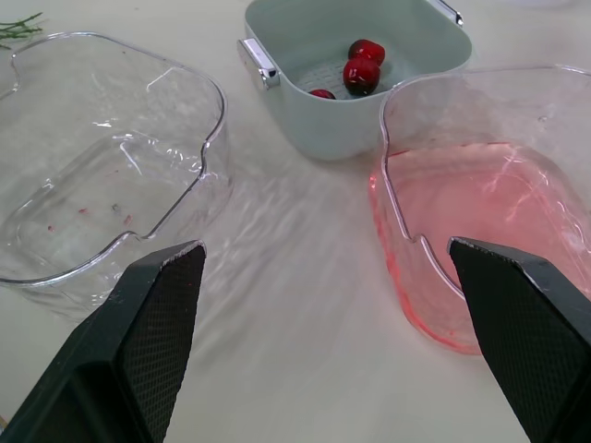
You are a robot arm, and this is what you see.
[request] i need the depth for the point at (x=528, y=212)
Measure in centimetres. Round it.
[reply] That's 24 cm.
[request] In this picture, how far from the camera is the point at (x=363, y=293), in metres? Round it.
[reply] Its depth is about 0.22 m.
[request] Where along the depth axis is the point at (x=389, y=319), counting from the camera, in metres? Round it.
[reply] 0.21 m, roughly.
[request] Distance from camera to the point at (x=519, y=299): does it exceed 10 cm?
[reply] no
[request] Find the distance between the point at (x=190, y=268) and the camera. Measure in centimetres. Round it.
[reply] It's 9 cm away.
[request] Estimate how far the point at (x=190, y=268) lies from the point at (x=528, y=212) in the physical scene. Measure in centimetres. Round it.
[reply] ~23 cm
